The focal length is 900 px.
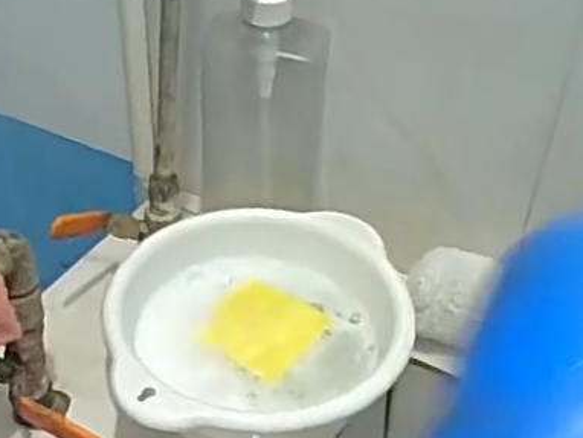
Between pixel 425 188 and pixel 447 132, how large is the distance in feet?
0.167

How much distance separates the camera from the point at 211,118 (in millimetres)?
715

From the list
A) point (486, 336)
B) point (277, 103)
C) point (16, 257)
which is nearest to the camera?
point (486, 336)

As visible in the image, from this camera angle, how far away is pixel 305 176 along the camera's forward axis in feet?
2.382

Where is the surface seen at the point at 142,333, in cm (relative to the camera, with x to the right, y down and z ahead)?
(-10.2, 7.9, 61.3)

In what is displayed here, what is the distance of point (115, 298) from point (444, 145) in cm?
26.3

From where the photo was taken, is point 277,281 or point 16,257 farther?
point 277,281

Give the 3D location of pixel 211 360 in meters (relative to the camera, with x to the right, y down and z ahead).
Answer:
(-0.054, 0.096, 0.606)

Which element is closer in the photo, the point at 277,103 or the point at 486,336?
the point at 486,336

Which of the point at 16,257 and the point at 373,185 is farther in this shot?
the point at 373,185

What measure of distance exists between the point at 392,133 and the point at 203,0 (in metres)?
0.176

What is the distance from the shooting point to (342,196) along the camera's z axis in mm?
731

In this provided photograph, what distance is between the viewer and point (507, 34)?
61.1 cm

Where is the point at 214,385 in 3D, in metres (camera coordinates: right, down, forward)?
(-0.051, 0.109, 0.588)

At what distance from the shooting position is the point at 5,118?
142.0cm

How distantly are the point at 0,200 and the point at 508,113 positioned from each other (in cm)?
105.6

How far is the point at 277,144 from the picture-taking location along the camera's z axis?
27.52 inches

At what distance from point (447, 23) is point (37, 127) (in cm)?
91.0

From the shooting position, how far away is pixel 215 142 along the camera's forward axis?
0.722 metres

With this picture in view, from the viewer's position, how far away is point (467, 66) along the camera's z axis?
632mm

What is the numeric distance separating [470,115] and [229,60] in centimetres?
18.3

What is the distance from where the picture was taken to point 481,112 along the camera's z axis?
642 millimetres

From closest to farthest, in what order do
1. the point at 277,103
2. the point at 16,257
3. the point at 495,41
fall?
the point at 16,257
the point at 495,41
the point at 277,103
